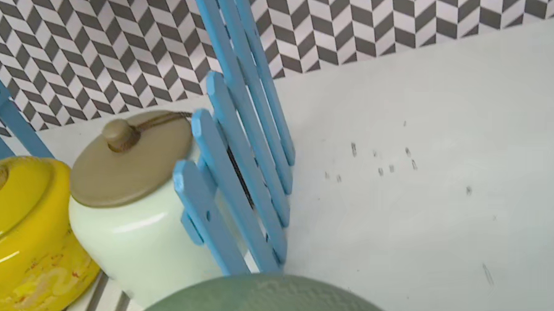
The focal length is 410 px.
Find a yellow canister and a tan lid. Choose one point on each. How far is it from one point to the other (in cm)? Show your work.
Yellow canister: pixel (7, 258), depth ≈ 31.0 cm
Tan lid: pixel (126, 163), depth ≈ 29.1 cm
Offset in the image plane ≈ 11.6 cm
Depth offset = 31.0 - 29.1 = 1.9 cm
Straight-line distance = √(offset in the image plane² + depth offset²) = √(11.6² + 1.9²) = 11.8 cm
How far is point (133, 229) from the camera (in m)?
0.277
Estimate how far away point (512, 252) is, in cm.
30.5
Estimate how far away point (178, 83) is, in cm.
58.9
